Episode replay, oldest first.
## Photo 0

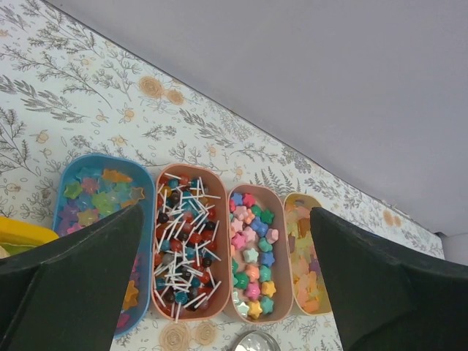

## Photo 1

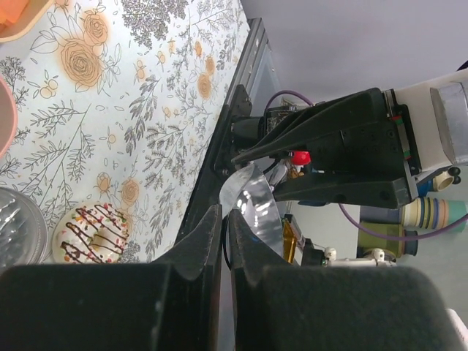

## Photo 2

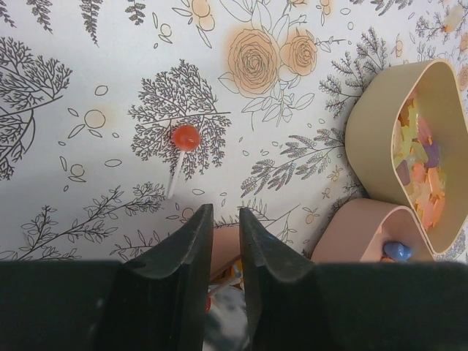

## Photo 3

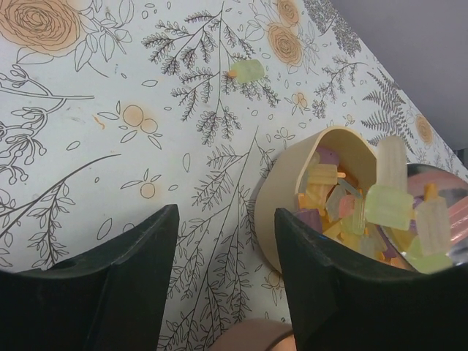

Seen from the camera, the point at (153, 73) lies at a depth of 6.7in.
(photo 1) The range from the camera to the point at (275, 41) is 27.1in.
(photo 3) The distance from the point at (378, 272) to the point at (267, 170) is 5.4in.
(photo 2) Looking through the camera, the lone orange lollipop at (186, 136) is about 6.0in away.
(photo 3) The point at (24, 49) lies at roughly 5.3in from the camera.
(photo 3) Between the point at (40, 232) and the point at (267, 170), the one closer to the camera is the point at (40, 232).
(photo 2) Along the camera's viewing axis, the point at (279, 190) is 8.1in out.
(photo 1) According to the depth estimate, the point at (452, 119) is 5.9in from the camera.
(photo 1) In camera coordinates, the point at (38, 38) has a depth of 9.1in.
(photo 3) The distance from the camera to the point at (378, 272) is 2.6in.
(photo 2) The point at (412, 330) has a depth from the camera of 1.1in.
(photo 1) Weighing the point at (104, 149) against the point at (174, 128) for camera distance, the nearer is the point at (104, 149).
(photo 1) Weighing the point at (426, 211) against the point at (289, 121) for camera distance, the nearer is the point at (289, 121).
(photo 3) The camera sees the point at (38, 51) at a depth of 5.5in.
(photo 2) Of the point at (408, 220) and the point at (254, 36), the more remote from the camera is the point at (408, 220).
